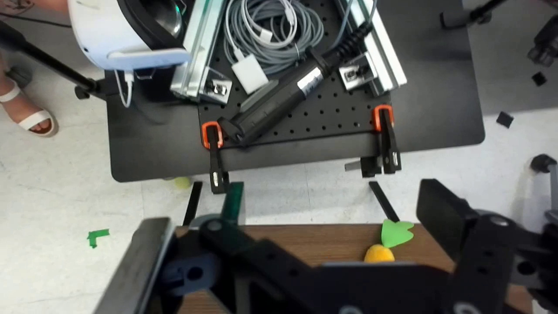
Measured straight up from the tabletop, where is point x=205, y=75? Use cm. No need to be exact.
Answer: Its height is 4 cm.
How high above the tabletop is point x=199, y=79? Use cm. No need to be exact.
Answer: Its height is 5 cm.
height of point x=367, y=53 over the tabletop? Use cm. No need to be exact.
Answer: It's 5 cm up.
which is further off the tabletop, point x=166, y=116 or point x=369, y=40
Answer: It's point x=369, y=40.
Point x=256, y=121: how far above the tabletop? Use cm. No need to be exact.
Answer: It's 5 cm up.
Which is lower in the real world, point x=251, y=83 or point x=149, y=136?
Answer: It's point x=149, y=136.
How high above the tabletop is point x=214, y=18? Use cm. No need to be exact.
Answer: Its height is 4 cm.
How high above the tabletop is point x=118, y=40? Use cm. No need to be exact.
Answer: Its height is 15 cm.
